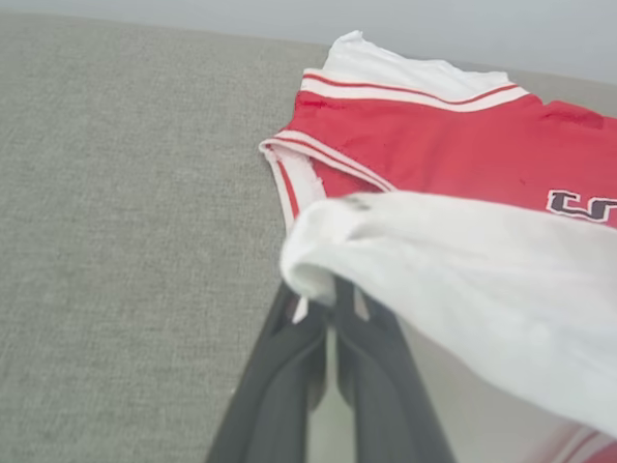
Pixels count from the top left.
Depth of the spot at <502, 19> from the viewer? I need it in centimetres.
=> 58.5
Could you estimate how much farther the spot at <589, 8> is from the camera than the spot at <417, 428>? I need it in centimetres.
=> 51.2
Tell me by how much the spot at <288, 198> is farther from the camera than the spot at <189, 334>. I need it in centimetres.
=> 5.5
